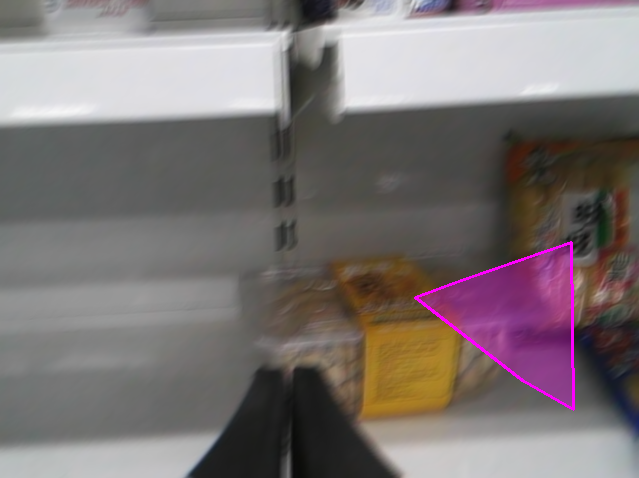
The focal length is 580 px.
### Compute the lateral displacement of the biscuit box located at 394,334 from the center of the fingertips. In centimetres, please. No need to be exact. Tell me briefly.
From here, 8 centimetres right.

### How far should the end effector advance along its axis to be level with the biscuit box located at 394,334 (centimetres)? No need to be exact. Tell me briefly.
Looks like 29 centimetres.

